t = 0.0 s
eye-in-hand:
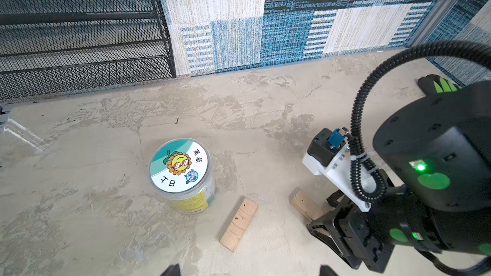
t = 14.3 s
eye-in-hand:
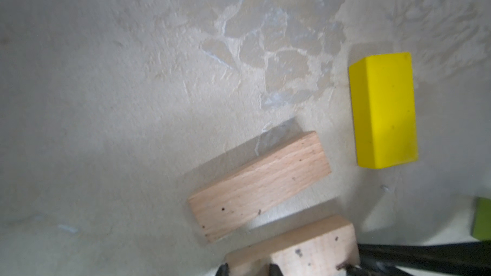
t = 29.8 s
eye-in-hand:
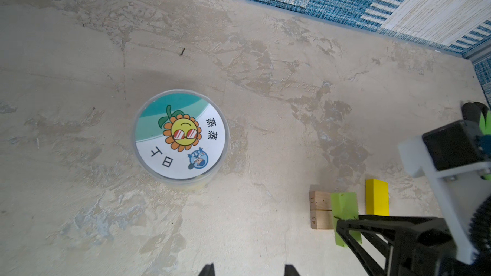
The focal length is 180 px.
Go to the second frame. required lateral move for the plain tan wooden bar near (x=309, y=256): right
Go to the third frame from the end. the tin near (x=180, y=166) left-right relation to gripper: left
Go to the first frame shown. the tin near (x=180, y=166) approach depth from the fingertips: 151 mm
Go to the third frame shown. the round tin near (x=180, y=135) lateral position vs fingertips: left: 59 mm
